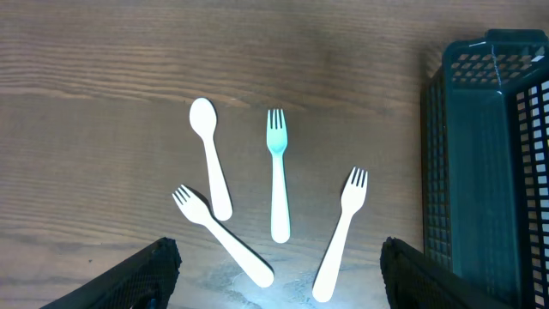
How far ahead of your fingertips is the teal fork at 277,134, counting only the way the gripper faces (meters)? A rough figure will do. Roughly 0.25 meters.
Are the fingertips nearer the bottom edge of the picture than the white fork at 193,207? Yes.
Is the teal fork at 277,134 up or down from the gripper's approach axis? It's down in the gripper's frame.
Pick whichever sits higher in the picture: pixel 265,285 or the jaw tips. The jaw tips are higher in the picture.
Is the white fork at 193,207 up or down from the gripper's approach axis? It's down in the gripper's frame.
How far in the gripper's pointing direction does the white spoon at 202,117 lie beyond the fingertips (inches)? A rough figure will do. Around 11 inches to go.
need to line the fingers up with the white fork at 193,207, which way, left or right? I'd say left.
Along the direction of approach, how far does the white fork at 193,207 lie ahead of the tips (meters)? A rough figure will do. 0.20 meters from the fingertips.
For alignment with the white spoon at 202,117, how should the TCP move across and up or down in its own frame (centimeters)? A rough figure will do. It's 10 centimeters left and 4 centimeters down.
